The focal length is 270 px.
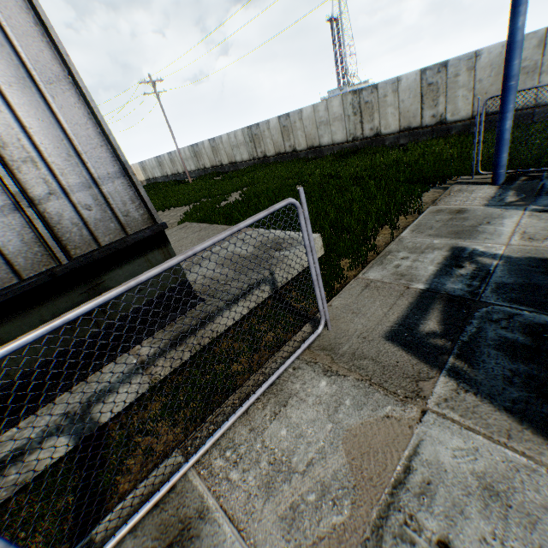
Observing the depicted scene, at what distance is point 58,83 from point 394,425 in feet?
20.1

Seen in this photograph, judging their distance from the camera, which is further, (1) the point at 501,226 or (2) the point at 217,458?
(1) the point at 501,226

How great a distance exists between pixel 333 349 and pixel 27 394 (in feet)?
14.1

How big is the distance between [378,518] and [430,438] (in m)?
0.87

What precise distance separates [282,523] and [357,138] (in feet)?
68.5

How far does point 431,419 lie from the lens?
2773 millimetres

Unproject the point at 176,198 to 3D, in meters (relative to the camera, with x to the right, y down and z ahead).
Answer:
(-7.64, -5.96, 21.55)

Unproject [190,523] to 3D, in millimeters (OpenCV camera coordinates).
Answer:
(-769, 2299, 2523)

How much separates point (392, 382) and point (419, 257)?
3095 mm

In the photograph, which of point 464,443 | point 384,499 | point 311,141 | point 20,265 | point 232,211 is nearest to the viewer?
point 384,499

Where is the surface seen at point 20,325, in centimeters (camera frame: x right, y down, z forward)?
(-337, 69, 364)

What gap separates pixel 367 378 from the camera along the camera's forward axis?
336cm

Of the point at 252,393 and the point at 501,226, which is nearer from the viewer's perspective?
the point at 252,393

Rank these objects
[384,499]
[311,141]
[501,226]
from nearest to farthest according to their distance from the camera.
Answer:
[384,499], [501,226], [311,141]

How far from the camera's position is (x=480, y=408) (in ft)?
9.01

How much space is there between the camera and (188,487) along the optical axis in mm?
2797

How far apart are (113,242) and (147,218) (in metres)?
0.68

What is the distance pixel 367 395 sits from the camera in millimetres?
3174

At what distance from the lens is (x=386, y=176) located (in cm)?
1145

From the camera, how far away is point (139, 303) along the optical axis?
4645 millimetres

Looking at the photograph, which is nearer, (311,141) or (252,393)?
(252,393)

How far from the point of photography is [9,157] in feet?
11.6

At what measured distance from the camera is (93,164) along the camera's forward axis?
4109 millimetres
